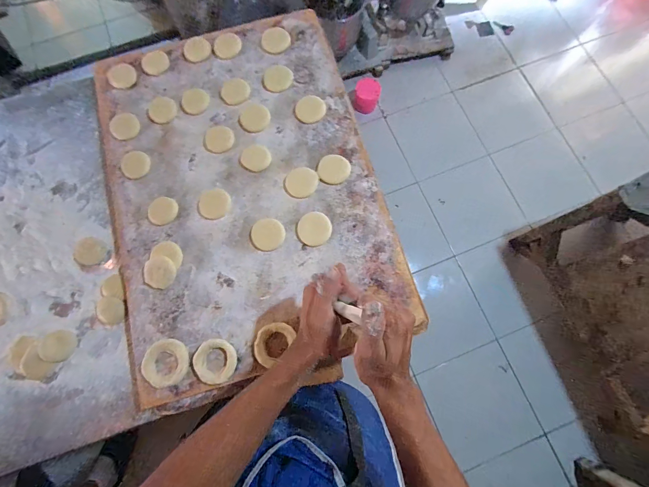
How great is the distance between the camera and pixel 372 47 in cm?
161.8

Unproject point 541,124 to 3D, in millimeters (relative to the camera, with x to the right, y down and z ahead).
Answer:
(1168, -637, 1642)

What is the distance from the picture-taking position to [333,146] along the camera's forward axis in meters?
0.515

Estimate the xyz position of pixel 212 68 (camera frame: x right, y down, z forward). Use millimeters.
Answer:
(-206, -321, 562)

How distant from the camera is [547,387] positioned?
48.70 inches

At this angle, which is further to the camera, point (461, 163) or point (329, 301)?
point (461, 163)

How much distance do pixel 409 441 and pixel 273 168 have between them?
0.418 metres

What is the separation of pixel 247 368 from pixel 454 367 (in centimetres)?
116.2

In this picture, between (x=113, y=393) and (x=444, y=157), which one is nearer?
(x=113, y=393)

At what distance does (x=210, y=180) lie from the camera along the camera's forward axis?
50.5 centimetres

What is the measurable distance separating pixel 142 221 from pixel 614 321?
1.711 m

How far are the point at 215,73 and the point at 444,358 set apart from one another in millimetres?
1334

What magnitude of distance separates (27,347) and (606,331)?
6.039 feet

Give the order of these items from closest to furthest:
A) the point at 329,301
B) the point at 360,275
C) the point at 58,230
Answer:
the point at 329,301, the point at 360,275, the point at 58,230

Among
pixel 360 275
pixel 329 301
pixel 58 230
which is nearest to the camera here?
pixel 329 301

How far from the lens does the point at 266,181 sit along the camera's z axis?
50.5 centimetres

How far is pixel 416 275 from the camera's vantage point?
4.723 ft

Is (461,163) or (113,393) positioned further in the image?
(461,163)

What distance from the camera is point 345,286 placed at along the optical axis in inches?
13.88

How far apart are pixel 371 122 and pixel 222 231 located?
4.174 feet

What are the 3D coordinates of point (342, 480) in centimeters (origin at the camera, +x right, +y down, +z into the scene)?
(2.1, 28.0, 36.0)

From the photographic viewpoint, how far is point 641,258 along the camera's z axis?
1.197 metres

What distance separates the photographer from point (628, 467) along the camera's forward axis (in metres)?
1.116
